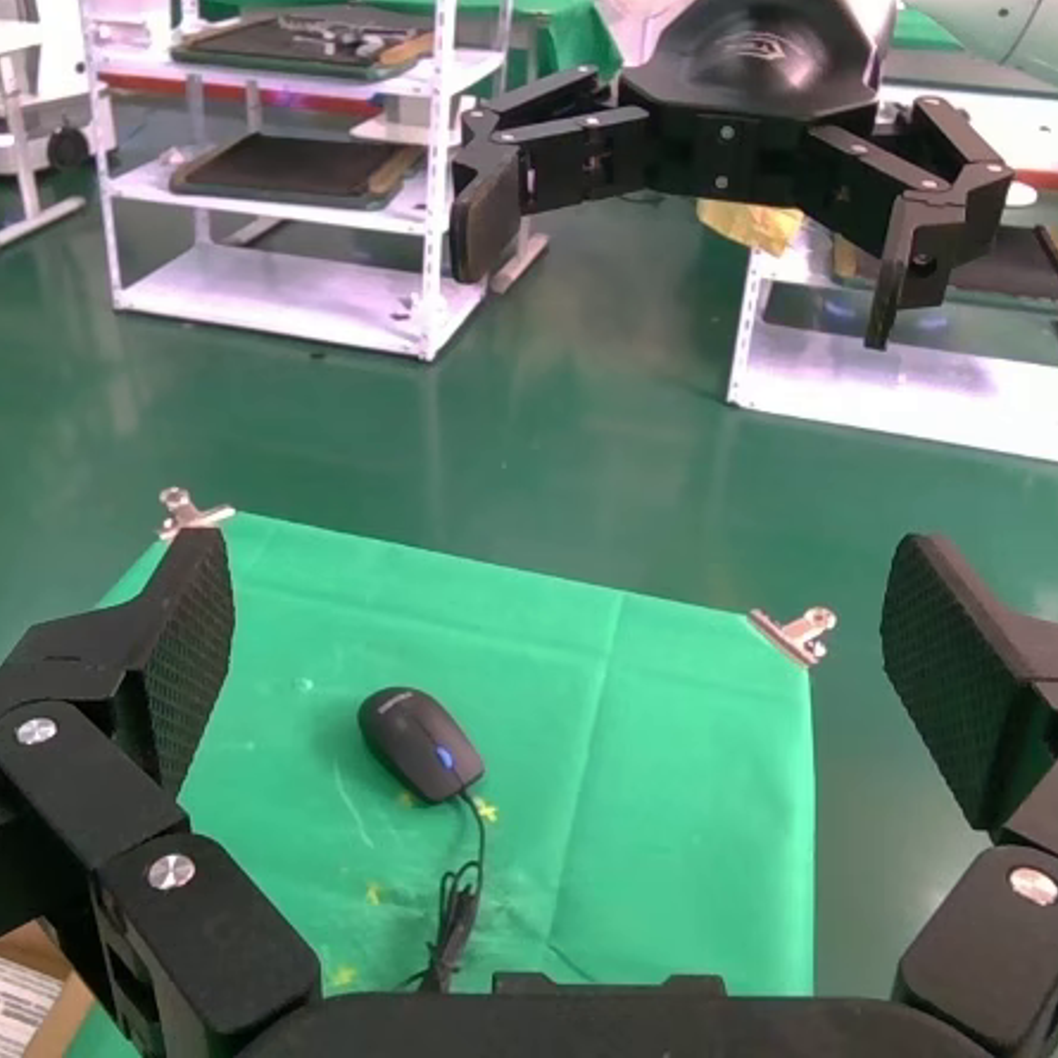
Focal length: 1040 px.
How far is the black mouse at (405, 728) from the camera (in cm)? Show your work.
Real span ~ 10.0 cm
Endpoints: (372, 695), (464, 787)
Span in pixels = sqrt((464 - 372)**2 + (787 - 695)**2) = 130 px
Depth = focal length * real span / span in pixels = 1040 * 10.0 / 130 = 80.0 cm
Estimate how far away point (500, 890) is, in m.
0.68
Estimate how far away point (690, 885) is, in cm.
69.4
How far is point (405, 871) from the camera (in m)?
0.69
